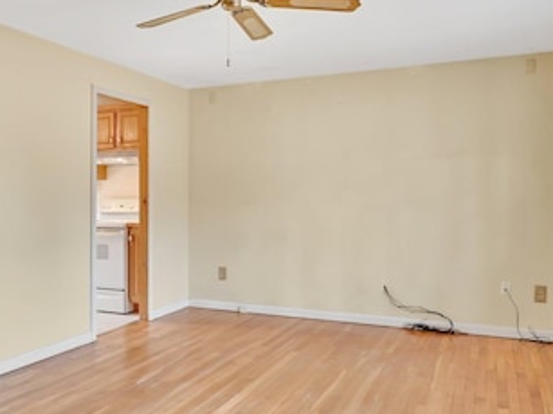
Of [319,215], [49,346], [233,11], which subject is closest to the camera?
[233,11]

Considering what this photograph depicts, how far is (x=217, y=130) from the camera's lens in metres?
5.69

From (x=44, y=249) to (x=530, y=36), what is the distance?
3.72m

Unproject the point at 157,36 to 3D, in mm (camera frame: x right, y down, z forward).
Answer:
(-833, -1177, 3815)

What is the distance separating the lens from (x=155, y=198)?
518 centimetres

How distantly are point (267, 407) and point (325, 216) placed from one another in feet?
8.40

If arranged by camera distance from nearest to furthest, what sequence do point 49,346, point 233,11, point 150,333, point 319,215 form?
point 233,11 < point 49,346 < point 150,333 < point 319,215

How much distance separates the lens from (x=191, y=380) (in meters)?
3.40

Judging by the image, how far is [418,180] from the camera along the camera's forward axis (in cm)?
512

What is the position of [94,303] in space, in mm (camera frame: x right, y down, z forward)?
(-1455, 772, 4244)

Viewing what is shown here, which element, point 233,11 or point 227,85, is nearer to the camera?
point 233,11

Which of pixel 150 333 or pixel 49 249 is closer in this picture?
pixel 49 249

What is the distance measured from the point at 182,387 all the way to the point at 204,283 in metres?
2.52

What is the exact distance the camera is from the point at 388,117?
5179 mm

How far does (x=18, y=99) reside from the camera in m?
3.49

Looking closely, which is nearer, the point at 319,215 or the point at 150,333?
the point at 150,333

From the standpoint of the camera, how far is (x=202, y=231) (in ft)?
18.8

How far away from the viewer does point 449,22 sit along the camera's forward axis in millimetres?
3902

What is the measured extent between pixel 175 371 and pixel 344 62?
2868mm

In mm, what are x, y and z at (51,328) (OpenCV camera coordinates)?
(-1626, 881, 3774)

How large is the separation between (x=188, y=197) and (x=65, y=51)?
7.23ft

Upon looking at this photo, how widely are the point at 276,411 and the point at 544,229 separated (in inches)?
114

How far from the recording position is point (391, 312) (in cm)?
517
